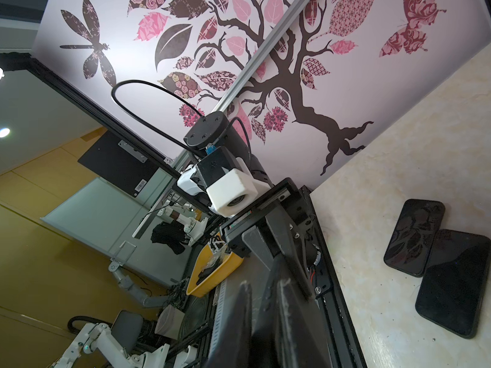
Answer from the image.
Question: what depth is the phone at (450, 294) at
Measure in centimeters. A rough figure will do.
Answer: Maybe 32 centimeters.

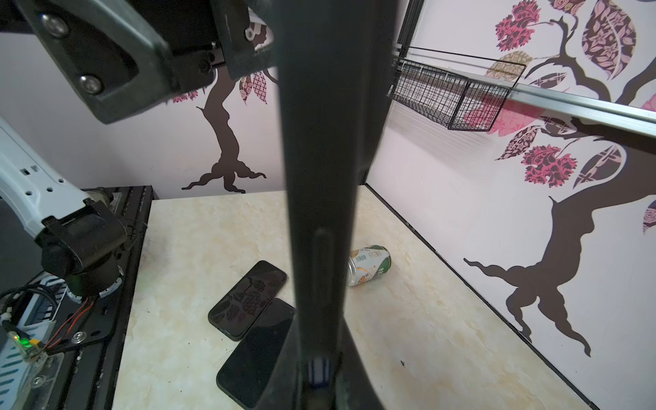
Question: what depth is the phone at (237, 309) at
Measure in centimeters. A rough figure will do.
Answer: Maybe 41 centimeters.

